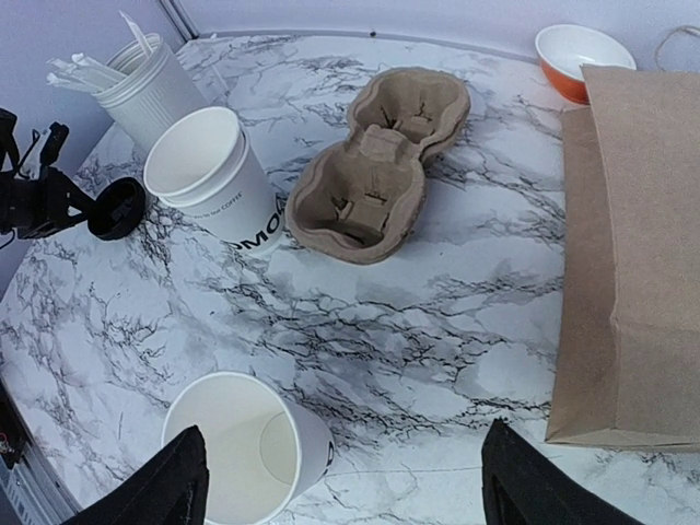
required lateral move for the brown paper bag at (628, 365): right
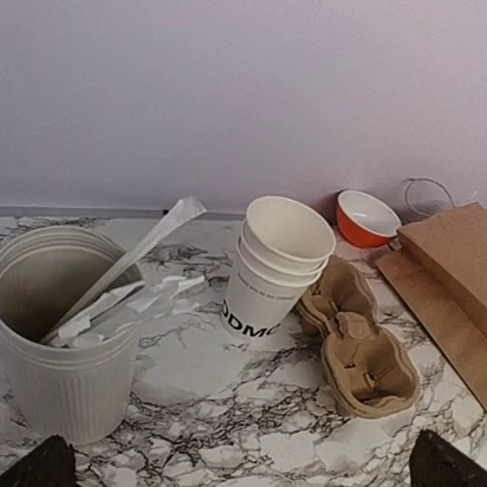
required lateral move for the top cup: right
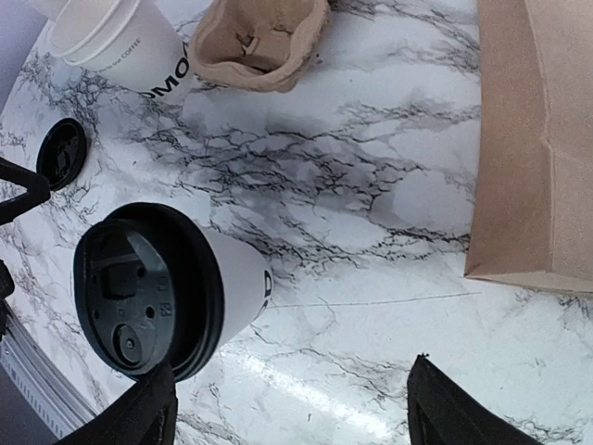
required lateral move for the black lid at (62, 153): left
